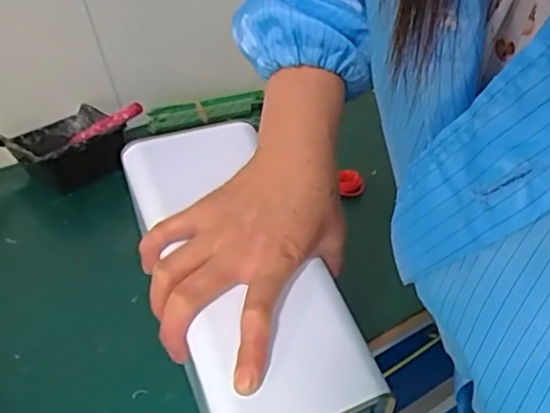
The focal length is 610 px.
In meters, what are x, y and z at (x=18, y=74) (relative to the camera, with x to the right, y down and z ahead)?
(-0.360, -0.195, 1.043)

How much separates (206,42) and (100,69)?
0.179 meters

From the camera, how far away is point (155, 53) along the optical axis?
1.072 meters

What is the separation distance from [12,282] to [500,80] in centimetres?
68.5

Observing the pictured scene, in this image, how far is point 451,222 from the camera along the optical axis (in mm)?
197

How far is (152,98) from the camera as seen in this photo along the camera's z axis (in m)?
1.082

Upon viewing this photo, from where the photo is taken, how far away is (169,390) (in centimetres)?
56.6

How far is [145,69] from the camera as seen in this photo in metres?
1.064

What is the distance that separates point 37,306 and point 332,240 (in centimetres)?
39.7

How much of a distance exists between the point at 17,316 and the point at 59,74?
0.511 m

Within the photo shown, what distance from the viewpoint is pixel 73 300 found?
2.306 ft

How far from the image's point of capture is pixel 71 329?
0.664 m

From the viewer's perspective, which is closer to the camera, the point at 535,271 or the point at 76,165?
the point at 535,271

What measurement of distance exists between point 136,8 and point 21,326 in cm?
54.8

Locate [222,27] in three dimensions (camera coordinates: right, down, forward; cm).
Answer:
(-8.0, -31.8, 115.5)

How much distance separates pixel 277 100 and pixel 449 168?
0.839 ft

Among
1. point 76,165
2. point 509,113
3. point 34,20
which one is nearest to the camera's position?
point 509,113

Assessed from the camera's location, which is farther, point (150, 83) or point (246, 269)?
point (150, 83)

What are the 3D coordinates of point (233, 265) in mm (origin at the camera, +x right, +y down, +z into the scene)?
(-23, 38, 413)

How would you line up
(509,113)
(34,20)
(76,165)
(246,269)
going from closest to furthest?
(509,113) < (246,269) < (76,165) < (34,20)

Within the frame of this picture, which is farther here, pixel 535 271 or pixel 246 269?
pixel 246 269

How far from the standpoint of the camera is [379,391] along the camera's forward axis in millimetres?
369

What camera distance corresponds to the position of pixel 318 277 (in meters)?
0.421
